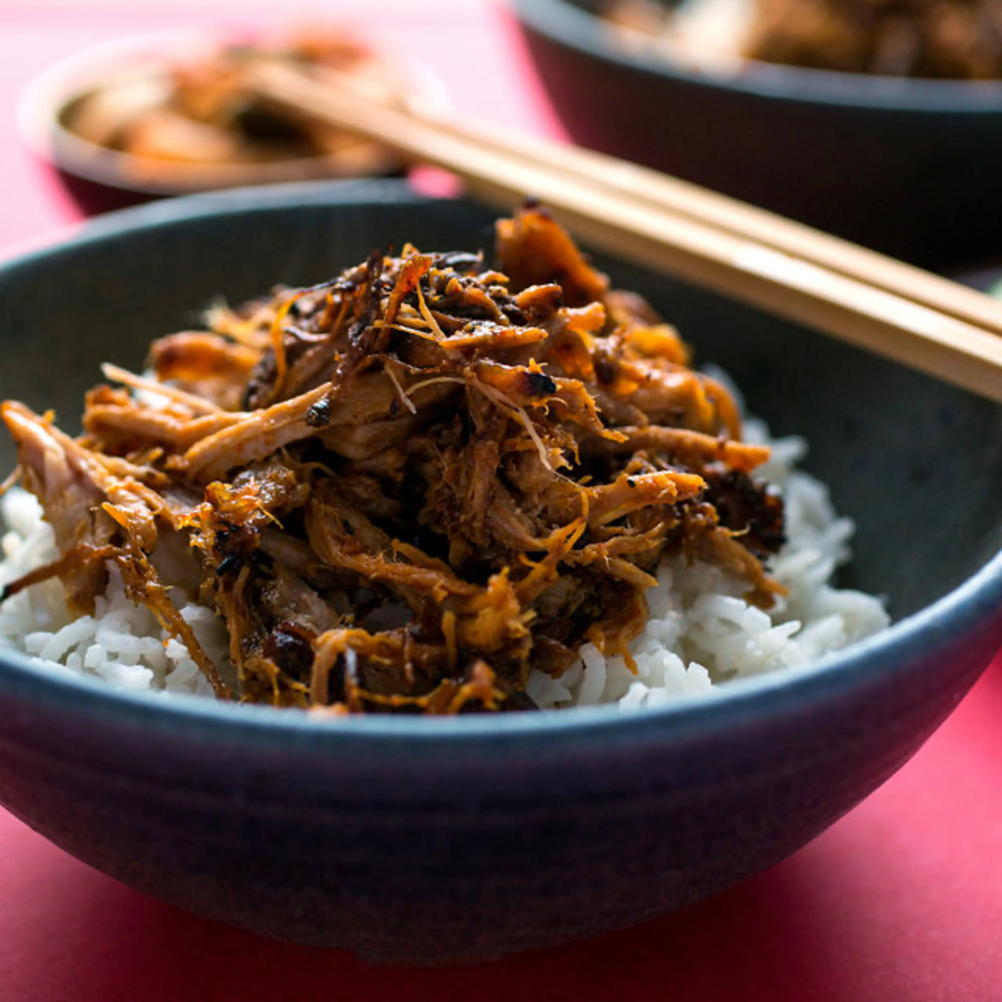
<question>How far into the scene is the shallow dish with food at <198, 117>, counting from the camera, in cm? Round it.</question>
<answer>~55 cm</answer>
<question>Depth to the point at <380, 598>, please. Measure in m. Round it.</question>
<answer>~0.34 m</answer>
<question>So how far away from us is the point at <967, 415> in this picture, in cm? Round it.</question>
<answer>~38 cm</answer>
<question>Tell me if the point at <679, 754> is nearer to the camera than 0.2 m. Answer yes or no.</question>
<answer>No</answer>
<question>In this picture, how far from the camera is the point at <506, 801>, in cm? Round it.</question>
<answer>~30 cm</answer>
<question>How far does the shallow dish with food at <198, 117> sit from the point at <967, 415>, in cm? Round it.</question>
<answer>~26 cm</answer>
